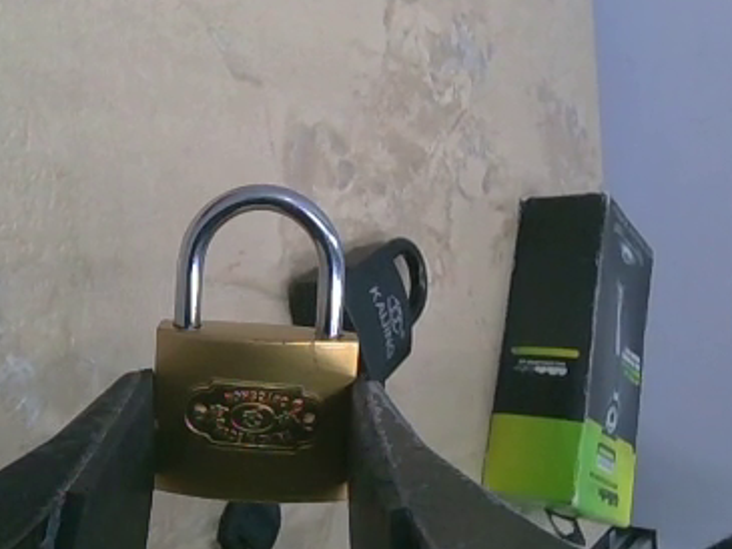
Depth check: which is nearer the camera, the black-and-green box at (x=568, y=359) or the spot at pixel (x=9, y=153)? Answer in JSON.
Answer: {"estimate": "spot at pixel (x=9, y=153)"}
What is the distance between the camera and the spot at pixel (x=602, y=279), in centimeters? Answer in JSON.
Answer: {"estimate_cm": 46.7}
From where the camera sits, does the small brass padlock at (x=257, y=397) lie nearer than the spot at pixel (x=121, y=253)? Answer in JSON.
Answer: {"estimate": true}
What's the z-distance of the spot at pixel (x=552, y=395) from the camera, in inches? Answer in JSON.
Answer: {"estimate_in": 17.6}
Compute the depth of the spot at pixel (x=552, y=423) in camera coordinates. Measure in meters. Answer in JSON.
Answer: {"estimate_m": 0.442}
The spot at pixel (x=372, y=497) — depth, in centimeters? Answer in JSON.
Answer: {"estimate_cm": 9.1}
